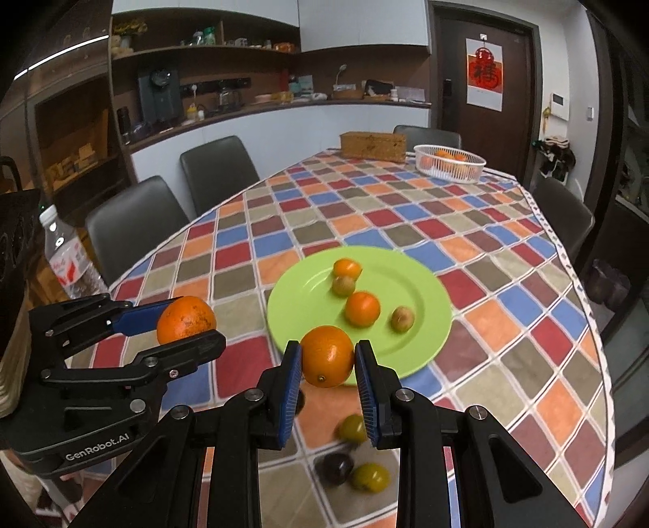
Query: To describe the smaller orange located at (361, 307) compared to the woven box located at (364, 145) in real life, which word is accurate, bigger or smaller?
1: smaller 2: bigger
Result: 1
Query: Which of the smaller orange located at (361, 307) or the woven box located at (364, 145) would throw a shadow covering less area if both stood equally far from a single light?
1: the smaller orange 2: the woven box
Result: 1
